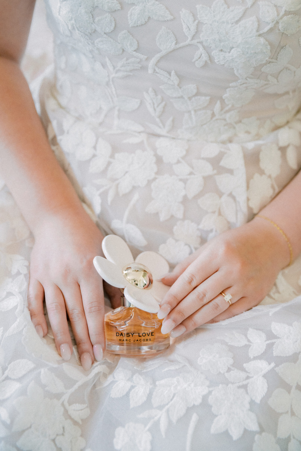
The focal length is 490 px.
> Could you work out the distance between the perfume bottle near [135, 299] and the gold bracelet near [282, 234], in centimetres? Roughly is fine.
Looks like 21 cm.
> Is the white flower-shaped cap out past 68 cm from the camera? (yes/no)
No.
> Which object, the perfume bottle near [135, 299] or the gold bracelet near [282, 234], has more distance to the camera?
The gold bracelet, by depth.
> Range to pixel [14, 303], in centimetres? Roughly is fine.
Pixel [14, 303] sits about 49 cm away.
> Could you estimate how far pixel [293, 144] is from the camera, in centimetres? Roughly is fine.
It's about 59 cm away.
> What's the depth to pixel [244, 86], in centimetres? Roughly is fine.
Somewhere near 55 cm.
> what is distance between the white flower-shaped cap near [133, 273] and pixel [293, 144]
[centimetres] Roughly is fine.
I'd say 26 cm.
